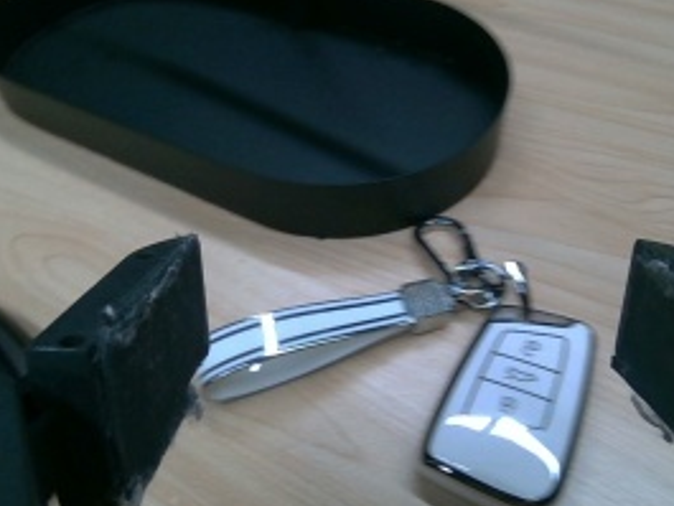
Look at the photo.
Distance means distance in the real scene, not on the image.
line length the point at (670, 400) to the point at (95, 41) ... 35.3 cm.
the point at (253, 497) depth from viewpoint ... 16.4 cm.
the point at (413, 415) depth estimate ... 17.6 cm.
